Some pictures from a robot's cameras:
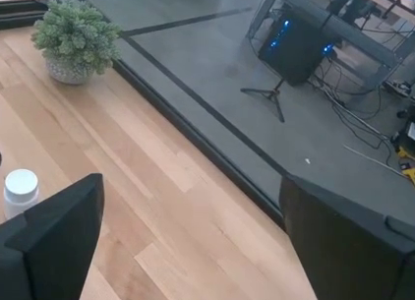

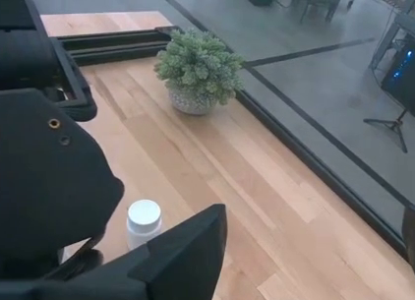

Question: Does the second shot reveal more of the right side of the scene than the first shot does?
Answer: No.

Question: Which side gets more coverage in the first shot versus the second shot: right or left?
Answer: Right.

